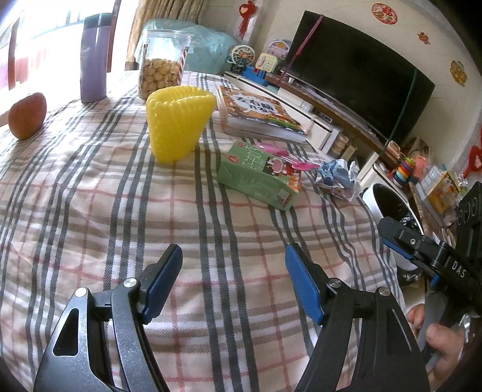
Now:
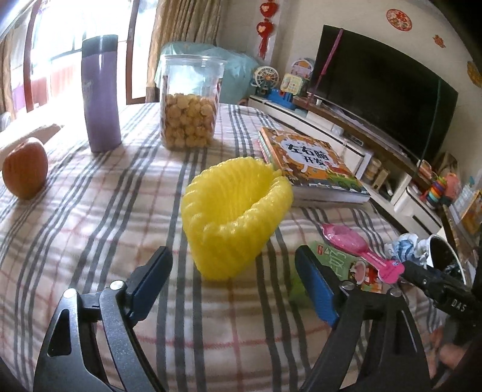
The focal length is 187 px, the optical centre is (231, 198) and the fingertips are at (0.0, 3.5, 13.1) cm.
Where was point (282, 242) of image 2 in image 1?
[217, 148]
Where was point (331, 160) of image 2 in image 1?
[275, 111]
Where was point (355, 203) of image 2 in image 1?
[294, 141]
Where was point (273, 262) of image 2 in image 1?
[208, 157]
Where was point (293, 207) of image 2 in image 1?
[233, 134]
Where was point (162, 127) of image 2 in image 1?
[139, 83]
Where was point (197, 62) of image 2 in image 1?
[171, 35]
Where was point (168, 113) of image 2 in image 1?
[145, 72]
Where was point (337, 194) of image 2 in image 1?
[274, 130]
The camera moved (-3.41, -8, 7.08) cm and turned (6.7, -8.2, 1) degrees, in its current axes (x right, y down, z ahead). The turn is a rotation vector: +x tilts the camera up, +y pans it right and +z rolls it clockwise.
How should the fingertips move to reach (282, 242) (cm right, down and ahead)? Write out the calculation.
In image 1: (217, 148)
Lens distortion: too large to triangulate
Depth by eye ≈ 17.4 cm
Right of the camera ≈ 5.0 cm
Down from the camera ≈ 4.3 cm
From the fingertips = (right, down, depth) − fingertips = (5.0, 4.3, 17.4) − (0.0, 3.5, 13.1) = (5.0, 0.8, 4.3) cm
Between the fingers? no
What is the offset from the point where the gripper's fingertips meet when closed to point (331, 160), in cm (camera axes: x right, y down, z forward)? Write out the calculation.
In image 1: (275, 111)
Lens distortion: too large to triangulate
Depth by eye ≈ 29.2 cm
Right of the camera ≈ 17.6 cm
Down from the camera ≈ -6.7 cm
From the fingertips = (right, down, depth) − fingertips = (17.6, -6.7, 29.2) − (0.0, 3.5, 13.1) = (17.6, -10.2, 16.1) cm
Between the fingers? no
